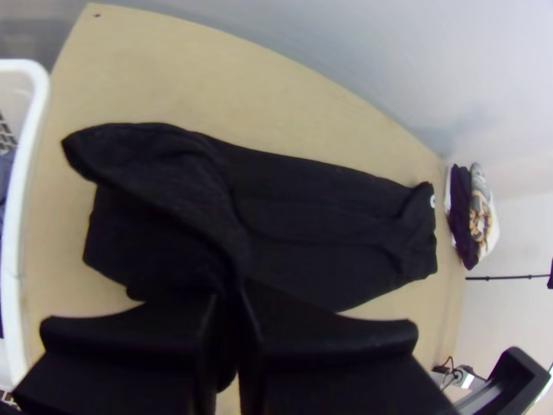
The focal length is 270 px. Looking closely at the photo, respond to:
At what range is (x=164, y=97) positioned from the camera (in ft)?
0.851

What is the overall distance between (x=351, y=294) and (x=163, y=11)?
1.911ft

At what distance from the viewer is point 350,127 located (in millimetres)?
442

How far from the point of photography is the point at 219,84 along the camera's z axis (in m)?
0.302

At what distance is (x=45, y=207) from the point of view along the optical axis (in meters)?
0.175

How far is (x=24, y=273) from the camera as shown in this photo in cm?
15.3

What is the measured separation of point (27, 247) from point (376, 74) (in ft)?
2.400

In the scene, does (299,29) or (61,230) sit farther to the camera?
(299,29)

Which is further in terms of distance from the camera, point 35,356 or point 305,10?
point 305,10

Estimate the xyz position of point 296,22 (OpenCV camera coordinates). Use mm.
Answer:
(57, -358, 427)

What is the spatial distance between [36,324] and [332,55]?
68.0cm

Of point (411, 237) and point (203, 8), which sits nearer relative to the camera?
point (203, 8)

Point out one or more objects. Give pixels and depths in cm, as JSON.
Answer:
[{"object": "white basket", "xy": [19, 166], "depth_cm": 15.2}]

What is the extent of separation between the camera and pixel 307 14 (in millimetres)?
407

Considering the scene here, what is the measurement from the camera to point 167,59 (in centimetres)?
26.6

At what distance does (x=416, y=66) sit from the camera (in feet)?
1.682

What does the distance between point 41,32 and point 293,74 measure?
0.541m

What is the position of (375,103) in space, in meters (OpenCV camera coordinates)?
(0.298, -0.295, 0.690)
